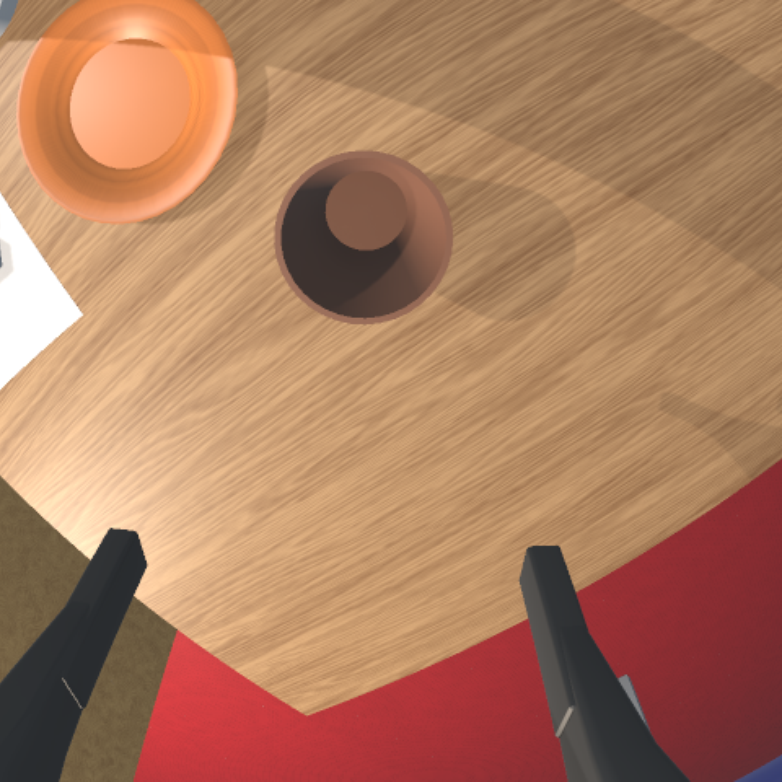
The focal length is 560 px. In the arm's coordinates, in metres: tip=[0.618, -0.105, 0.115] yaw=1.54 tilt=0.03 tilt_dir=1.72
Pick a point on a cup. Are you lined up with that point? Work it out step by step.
Cup: at (364, 237)
Where the gripper would land: (353, 297)
Offset right in the image ≈ 0.004 m
Offset up in the image ≈ 0.016 m
Image right, in the arm's axes = (cos(yaw), sin(yaw)) = (cos(1.54), sin(1.54)) = (0.031, 1.000)
Image up, in the arm's axes = (-sin(yaw), cos(yaw)) = (-1.000, 0.031)
Move = offset right × image right + offset up × image up = 0.004 × (0.031, 1.000) + 0.016 × (-1.000, 0.031) = (-0.016, 0.004) m
New position = tip + move = (0.618, -0.105) + (-0.016, 0.004) = (0.602, -0.101) m
Length of the move = √((-0.016)² + 0.004²) = 0.016 m
Lined up (within 0.02 m)? 0.016 < 0.02, so yes
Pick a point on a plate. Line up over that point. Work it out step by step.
Plate: at (126, 106)
Where the gripper would land: (353, 297)
Offset right in the image ≈ -0.138 m
Offset up in the image ≈ 0.101 m
Image right, in the arm's axes = (cos(yaw), sin(yaw)) = (cos(1.54), sin(1.54)) = (0.031, 1.000)
Image up, in the arm's axes = (-sin(yaw), cos(yaw)) = (-1.000, 0.031)
Move = offset right × image right + offset up × image up = -0.138 × (0.031, 1.000) + 0.101 × (-1.000, 0.031) = (-0.105, -0.135) m
New position = tip + move = (0.618, -0.105) + (-0.105, -0.135) = (0.513, -0.240) m
Length of the move = √((-0.105)² + (-0.135)²) = 0.171 m
Lined up before the move (within 0.02 m)? 0.171 ≥ 0.02, so no
